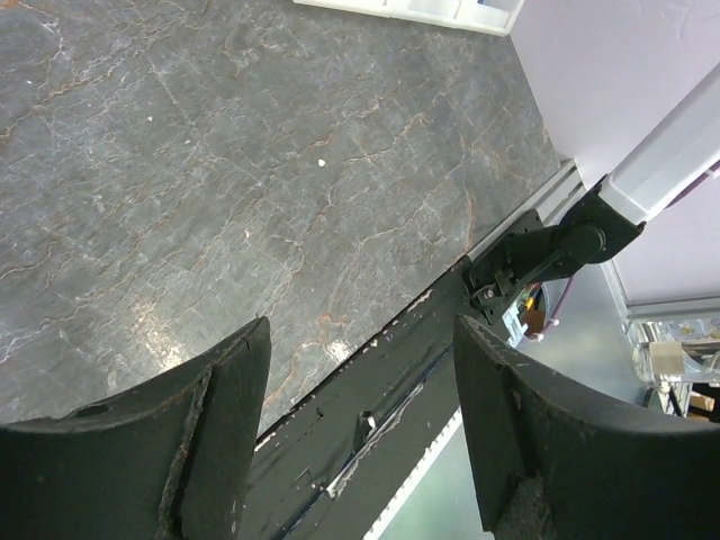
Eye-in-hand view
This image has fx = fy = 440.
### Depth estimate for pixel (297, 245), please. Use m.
Approximately 0.343 meters.

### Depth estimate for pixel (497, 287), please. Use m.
Approximately 0.491 meters.

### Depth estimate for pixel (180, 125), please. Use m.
Approximately 0.296 meters.

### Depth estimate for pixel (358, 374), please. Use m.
Approximately 0.360 meters.

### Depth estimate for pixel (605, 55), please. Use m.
Approximately 0.636 meters.

